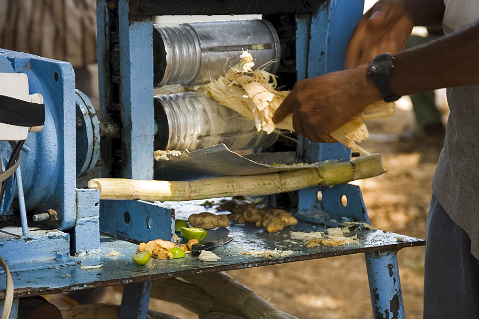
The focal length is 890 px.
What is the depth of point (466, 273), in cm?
131.5
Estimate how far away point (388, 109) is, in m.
1.206
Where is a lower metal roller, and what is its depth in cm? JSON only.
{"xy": [203, 124], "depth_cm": 134.9}
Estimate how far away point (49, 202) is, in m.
1.208
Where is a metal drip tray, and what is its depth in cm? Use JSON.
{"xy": [221, 164], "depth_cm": 128.9}
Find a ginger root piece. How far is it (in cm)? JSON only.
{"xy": [208, 220], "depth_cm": 135.6}
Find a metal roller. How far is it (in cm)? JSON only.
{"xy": [210, 49], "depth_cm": 134.8}
